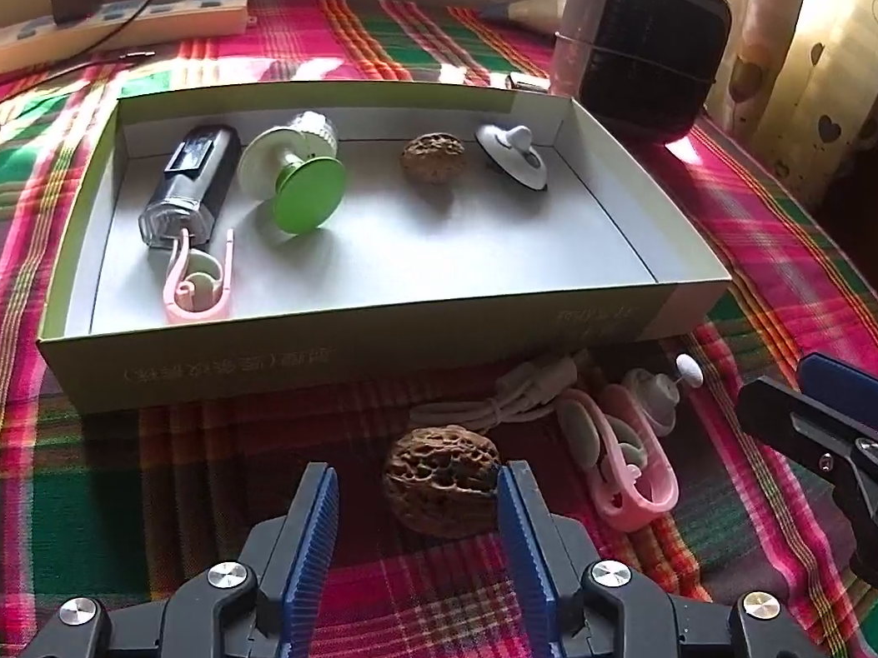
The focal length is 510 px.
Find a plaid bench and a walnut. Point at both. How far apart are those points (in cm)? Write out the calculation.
Plaid bench: pixel (1, 488), depth ≈ 11.3 cm
Walnut: pixel (440, 481), depth ≈ 12.1 cm
Gap across the image ≈ 13.1 cm
Depth gap = 12.1 - 11.3 = 0.8 cm
Total distance = √(gap across the image² + depth gap²) = √(13.1² + 0.8²) = 13.1 cm
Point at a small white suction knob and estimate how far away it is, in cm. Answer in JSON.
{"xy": [655, 392], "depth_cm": 15.8}
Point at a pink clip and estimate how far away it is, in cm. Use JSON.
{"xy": [634, 484], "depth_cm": 14.6}
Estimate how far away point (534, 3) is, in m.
0.443
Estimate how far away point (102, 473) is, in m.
0.125
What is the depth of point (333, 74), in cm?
29.7
